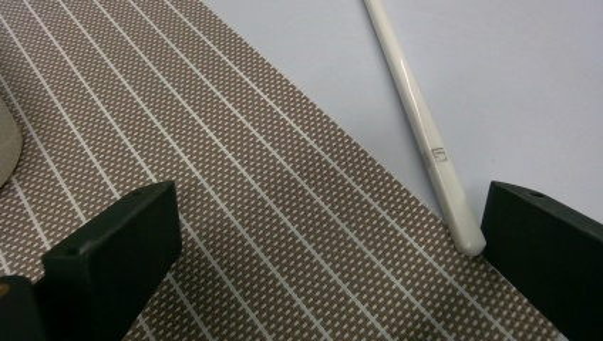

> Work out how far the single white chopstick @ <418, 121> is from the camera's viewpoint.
About 11.4 cm.
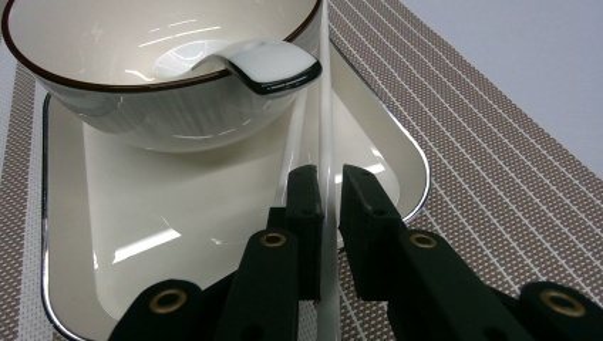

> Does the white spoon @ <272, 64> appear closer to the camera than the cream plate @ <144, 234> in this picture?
Yep.
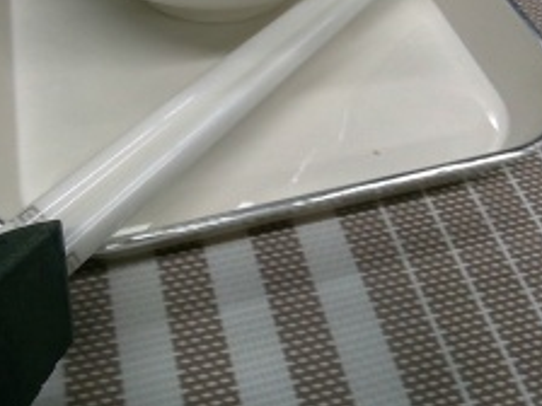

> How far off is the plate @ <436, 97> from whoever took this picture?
That's 15.3 cm.
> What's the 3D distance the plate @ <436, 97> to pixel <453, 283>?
Best guess: 5.8 cm.
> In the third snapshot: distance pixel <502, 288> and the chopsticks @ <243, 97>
My estimate is 7.7 cm.
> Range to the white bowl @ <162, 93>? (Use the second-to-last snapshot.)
The camera is 8.8 cm from the white bowl @ <162, 93>.
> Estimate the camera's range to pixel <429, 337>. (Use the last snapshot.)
About 11.7 cm from the camera.
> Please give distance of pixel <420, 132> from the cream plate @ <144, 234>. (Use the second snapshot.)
The distance is about 14.3 cm.
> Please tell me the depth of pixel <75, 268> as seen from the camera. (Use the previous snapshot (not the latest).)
11.5 cm.
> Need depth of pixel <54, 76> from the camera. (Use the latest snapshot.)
About 14.9 cm.
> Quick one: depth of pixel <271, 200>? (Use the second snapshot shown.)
Somewhere near 13.9 cm.
